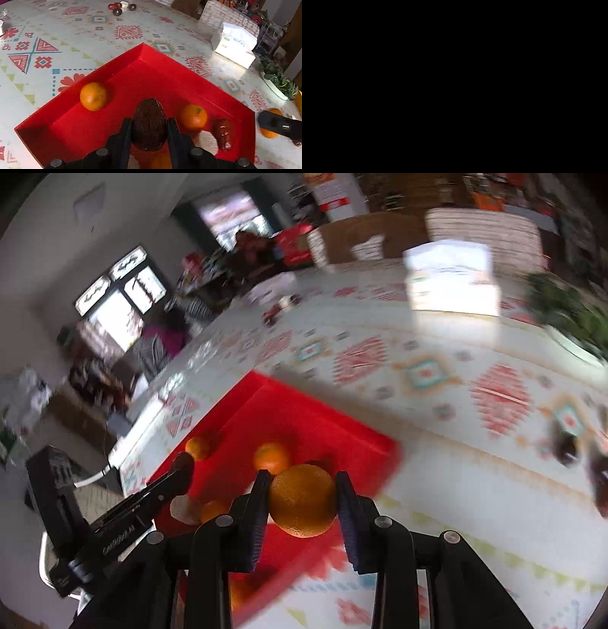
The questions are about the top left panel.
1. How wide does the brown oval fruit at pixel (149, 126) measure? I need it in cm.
Approx. 2.5 cm
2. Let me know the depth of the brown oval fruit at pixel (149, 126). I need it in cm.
Approx. 10.7 cm
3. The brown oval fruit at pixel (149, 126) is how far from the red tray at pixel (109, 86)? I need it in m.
Approx. 0.120 m
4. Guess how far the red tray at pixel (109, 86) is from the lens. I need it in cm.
Approx. 21.1 cm
